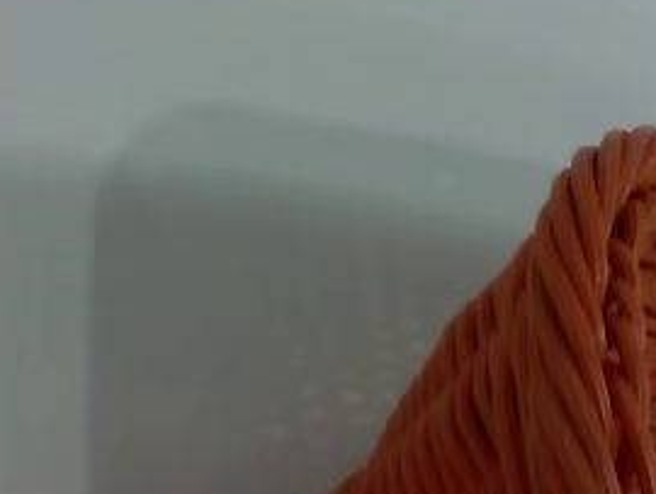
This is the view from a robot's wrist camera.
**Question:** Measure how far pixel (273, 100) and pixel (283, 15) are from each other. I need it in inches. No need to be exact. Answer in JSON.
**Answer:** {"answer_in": 1}

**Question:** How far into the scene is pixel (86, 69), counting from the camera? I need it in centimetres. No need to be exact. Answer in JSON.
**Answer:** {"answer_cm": 32}

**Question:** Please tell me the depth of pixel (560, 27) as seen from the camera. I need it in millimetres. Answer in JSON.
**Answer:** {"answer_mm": 390}

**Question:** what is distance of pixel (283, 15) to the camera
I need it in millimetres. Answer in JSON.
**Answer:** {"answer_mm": 348}

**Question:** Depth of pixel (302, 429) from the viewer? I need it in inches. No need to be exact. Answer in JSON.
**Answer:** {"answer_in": 12}

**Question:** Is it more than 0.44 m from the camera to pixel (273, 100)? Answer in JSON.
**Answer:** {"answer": false}

